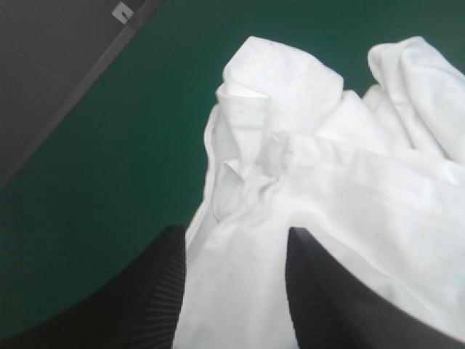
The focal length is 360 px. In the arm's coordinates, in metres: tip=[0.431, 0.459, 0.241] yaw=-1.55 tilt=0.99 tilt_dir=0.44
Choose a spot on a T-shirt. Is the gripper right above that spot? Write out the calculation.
T-shirt: at (327, 182)
Where the gripper would land: (346, 301)
Gap right in the picture ≈ 0.002 m
Gap up in the picture ≈ 0.075 m
Picture right, in the arm's axes = (cos(yaw), sin(yaw)) = (cos(-1.55), sin(-1.55)) = (0.021, -1.000)
Picture up, in the arm's axes = (-sin(yaw), cos(yaw)) = (1.000, 0.021)
Move = gap right × picture right + gap up × picture up = 0.002 × (0.021, -1.000) + 0.075 × (1.000, 0.021) = (0.075, 0.000) m
Goal = tip + move = (0.431, 0.459) + (0.075, 0.000) = (0.506, 0.459) m
Distance to move = √(0.075² + 0.000²) = 0.075 m
Lined up (within 0.02 m)? 0.075 ≥ 0.02, so no
